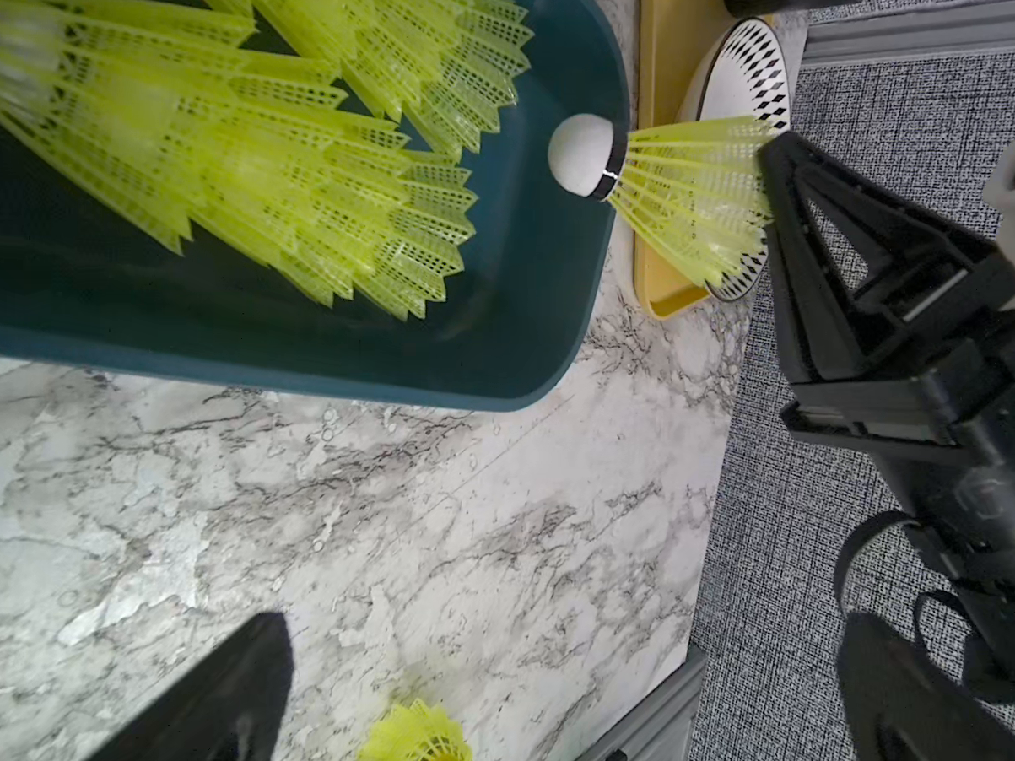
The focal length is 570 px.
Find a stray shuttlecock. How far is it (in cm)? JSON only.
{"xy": [202, 131], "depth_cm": 14.4}
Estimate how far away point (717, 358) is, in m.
0.579
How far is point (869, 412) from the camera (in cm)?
16.5
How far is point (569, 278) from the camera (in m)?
0.267
